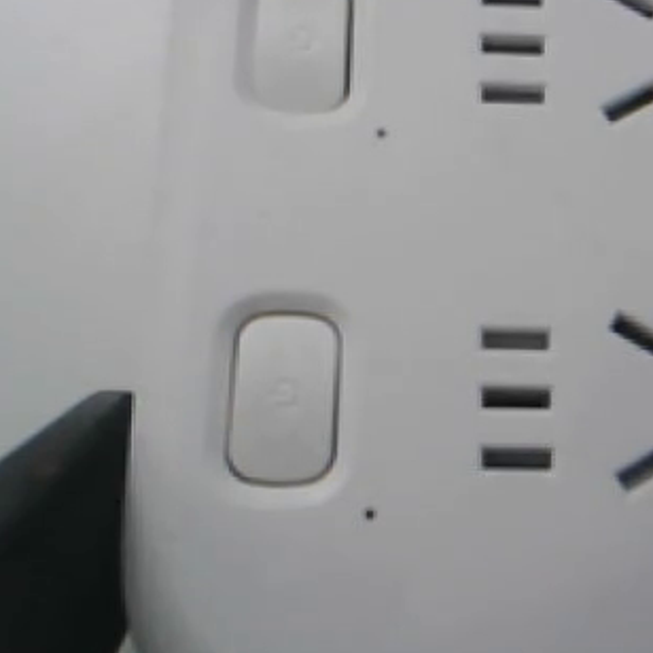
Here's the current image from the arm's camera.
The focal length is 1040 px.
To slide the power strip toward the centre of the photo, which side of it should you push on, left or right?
Right
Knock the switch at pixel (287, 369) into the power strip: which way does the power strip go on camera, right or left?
Right
